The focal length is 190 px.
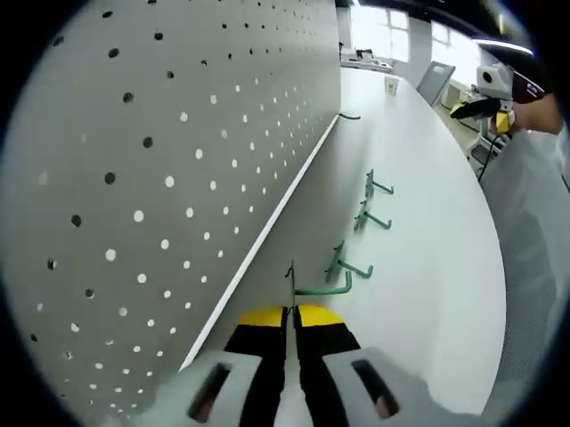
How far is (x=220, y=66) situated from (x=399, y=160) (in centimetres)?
31.4

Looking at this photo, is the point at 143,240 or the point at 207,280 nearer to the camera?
the point at 143,240

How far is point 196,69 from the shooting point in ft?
0.237

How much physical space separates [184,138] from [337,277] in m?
0.172

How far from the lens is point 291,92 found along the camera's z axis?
18.0 cm

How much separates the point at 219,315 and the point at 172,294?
73 millimetres

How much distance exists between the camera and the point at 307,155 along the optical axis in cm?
28.3

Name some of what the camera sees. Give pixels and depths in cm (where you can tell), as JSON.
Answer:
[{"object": "green hook", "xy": [326, 292]}, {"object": "grey perforated mounting plate", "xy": [179, 160], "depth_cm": 8.9}]

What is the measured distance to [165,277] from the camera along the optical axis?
0.316 ft

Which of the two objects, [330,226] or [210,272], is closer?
[210,272]

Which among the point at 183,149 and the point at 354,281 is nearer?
the point at 183,149

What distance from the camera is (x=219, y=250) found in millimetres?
146

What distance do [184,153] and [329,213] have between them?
0.177 m

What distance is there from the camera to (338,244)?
19.9cm

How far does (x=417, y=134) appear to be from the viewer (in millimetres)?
351

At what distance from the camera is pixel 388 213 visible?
0.216m

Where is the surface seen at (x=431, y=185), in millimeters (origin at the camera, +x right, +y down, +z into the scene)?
(234, -53, 239)

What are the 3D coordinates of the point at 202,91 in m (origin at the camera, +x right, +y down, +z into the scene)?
(-0.050, -0.074, 0.084)
